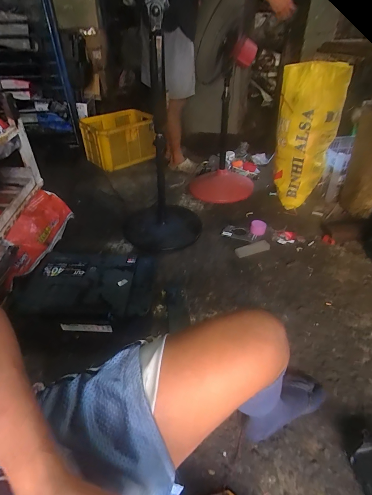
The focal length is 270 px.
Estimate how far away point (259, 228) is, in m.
1.28
